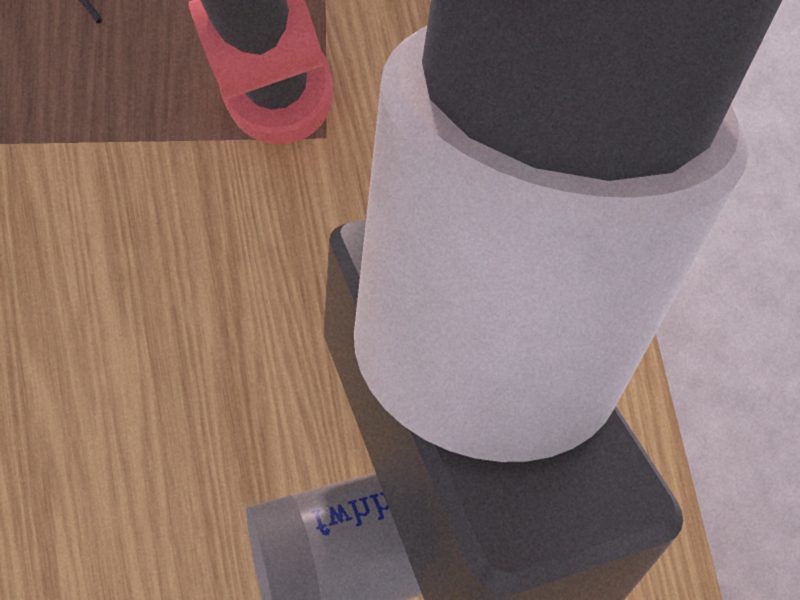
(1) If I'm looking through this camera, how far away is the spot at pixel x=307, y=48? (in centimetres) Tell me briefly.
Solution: 56.2 cm or so.
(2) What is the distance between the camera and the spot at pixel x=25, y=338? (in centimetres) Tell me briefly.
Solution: It's about 66.4 cm away.
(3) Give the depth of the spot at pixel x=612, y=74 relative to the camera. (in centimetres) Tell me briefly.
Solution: Roughly 11.4 cm.
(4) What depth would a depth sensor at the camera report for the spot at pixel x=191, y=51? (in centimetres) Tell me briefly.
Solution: It's roughly 70.0 cm from the lens.
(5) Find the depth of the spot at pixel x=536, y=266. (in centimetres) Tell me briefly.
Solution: Roughly 13.3 cm.
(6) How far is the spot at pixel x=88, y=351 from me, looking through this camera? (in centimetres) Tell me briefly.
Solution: Looks like 66.3 cm.
